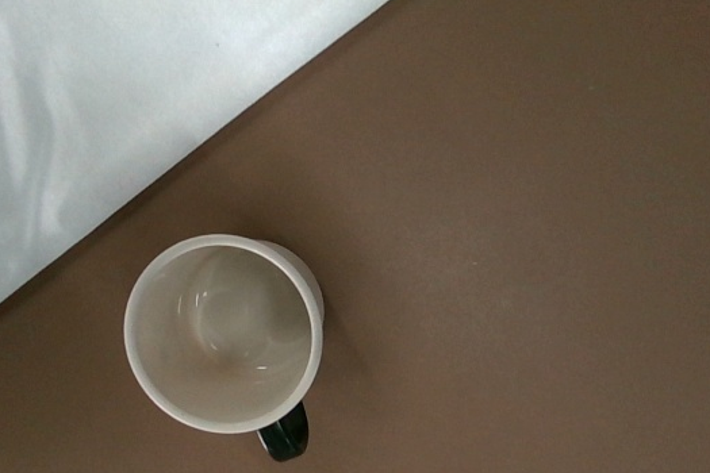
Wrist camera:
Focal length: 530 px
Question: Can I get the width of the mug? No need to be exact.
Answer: 0.10 meters

